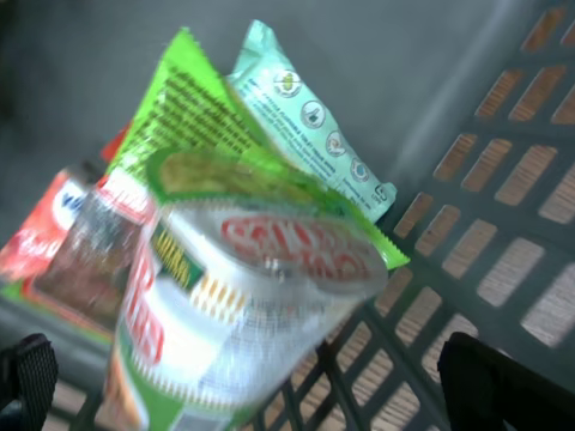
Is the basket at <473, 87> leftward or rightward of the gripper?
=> right
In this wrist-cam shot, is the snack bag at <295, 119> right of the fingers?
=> yep
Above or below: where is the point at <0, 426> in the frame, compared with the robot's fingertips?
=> below
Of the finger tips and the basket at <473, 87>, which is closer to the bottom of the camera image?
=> the finger tips
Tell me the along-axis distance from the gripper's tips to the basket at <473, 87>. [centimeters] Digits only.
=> 14.4
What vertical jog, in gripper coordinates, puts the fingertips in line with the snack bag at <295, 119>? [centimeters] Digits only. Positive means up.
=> 3.3
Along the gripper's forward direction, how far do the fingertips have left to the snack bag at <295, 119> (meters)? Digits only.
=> 0.115
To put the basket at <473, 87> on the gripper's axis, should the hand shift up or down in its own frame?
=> up
